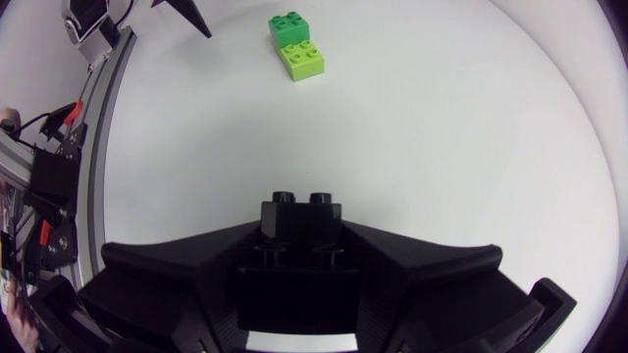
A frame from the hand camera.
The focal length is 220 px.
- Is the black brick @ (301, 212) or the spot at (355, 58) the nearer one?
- Going with the black brick @ (301, 212).
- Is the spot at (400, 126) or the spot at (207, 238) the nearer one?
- Going with the spot at (207, 238).
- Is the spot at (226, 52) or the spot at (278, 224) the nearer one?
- Going with the spot at (278, 224).
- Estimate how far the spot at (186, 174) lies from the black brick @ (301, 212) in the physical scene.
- My estimate is 12.6 cm.
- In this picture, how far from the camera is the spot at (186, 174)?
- Maybe 16.9 cm.
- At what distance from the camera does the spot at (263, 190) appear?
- Around 15.8 cm.
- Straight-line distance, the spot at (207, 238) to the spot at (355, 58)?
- roughly 21.3 cm
